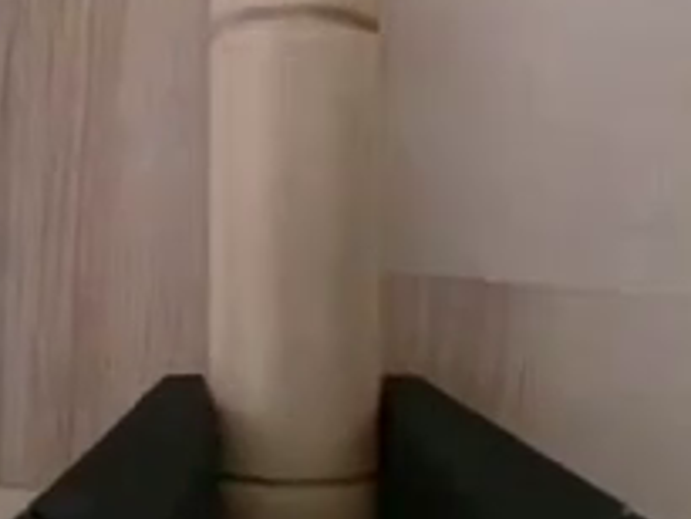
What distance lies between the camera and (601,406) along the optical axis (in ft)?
0.376

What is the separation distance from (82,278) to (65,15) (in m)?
0.028

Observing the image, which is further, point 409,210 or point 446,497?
point 409,210

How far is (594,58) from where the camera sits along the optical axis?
0.380ft

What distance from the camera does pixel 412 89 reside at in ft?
0.376

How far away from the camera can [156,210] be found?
0.112 m

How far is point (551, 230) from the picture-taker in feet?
0.377

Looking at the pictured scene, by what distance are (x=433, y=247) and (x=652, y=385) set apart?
0.085ft

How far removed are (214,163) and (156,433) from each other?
2.7 cm

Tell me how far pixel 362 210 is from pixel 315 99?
0.011 metres

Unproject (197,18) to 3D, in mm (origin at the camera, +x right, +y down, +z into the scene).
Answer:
(-16, -25, 113)

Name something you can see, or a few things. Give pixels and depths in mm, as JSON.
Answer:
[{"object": "wooden handle", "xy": [294, 439], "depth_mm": 98}]

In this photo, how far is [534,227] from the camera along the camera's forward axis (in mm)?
115

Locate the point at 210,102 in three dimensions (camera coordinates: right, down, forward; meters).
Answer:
(-0.013, -0.015, 0.103)

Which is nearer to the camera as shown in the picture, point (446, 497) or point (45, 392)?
point (446, 497)

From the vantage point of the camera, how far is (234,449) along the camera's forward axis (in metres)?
0.099

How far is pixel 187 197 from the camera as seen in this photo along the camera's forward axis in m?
0.112
